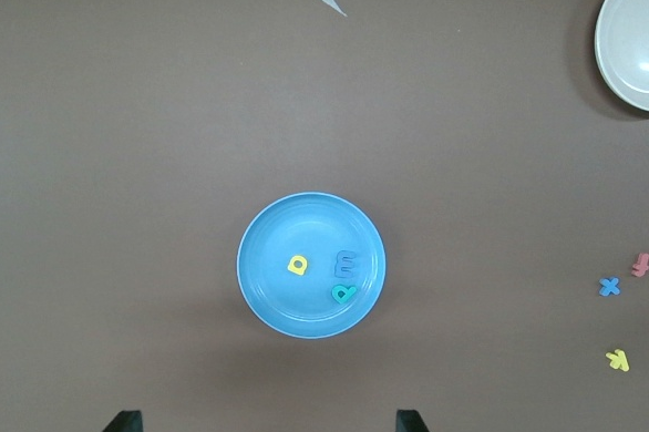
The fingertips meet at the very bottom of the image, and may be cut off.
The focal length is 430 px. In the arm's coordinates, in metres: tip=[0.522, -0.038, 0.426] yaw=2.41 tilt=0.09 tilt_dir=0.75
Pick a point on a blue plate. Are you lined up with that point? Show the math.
Blue plate: at (273, 225)
Where the gripper would land: (292, 249)
Gap right in the image ≈ -0.024 m
Gap up in the image ≈ 0.033 m
Image right, in the arm's axes = (cos(yaw), sin(yaw)) = (cos(2.41), sin(2.41)) = (-0.744, 0.668)
Image up, in the arm's axes = (-sin(yaw), cos(yaw)) = (-0.668, -0.744)
Move = gap right × image right + gap up × image up = -0.024 × (-0.744, 0.668) + 0.033 × (-0.668, -0.744) = (-0.004, -0.041) m
New position = tip + move = (0.522, -0.038) + (-0.004, -0.041) = (0.518, -0.079) m
Length of the move = √((-0.004)² + (-0.041)²) = 0.041 m
Lined up (within 0.02 m)? 0.041 ≥ 0.02, so no
